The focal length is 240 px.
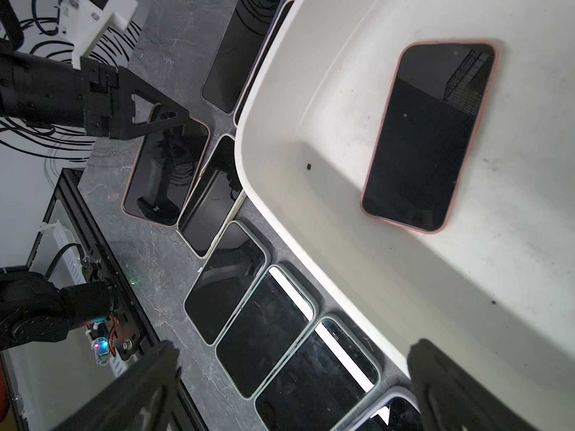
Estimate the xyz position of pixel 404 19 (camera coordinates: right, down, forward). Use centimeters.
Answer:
(11.1, -17.3, 22.4)

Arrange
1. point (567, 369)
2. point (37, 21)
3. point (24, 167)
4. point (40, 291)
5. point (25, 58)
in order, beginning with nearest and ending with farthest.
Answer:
point (567, 369) → point (25, 58) → point (40, 291) → point (37, 21) → point (24, 167)

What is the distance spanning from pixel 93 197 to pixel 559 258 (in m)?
0.682

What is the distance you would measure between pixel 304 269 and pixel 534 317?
0.629ft

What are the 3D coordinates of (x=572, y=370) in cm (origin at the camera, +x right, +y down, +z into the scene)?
(20.3, 10.3, 16.5)

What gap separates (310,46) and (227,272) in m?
0.253

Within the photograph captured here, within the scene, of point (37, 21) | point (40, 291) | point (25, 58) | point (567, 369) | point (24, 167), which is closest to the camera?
point (567, 369)

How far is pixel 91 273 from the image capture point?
45.2 centimetres

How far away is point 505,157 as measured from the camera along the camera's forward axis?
0.608 feet

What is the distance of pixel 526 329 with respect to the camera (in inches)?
6.98

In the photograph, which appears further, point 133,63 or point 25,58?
point 133,63

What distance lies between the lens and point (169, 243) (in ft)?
1.256

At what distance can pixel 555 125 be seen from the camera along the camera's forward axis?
172 millimetres

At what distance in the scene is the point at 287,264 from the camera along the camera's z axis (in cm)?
28.0

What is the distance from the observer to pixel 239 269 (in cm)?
30.3

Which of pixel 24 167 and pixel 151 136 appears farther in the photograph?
pixel 24 167

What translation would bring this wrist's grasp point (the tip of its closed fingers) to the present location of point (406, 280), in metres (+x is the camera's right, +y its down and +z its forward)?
(0.107, 0.006, 0.125)

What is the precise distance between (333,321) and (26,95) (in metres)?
0.355

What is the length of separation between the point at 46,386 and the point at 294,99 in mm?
785

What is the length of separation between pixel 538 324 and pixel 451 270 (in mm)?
63

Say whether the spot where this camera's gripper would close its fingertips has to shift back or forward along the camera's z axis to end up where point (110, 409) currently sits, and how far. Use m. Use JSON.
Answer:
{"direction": "back", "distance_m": 0.032}

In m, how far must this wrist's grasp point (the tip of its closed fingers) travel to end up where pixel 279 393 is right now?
0.223

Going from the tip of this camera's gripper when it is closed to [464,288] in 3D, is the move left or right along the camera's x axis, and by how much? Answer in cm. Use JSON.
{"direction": "right", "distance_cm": 14.5}

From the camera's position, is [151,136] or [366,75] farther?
[151,136]

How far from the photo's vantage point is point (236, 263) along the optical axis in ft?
1.003

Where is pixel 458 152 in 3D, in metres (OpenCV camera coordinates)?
(0.142, -0.049, 0.195)

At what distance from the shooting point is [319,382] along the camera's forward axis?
0.251 meters
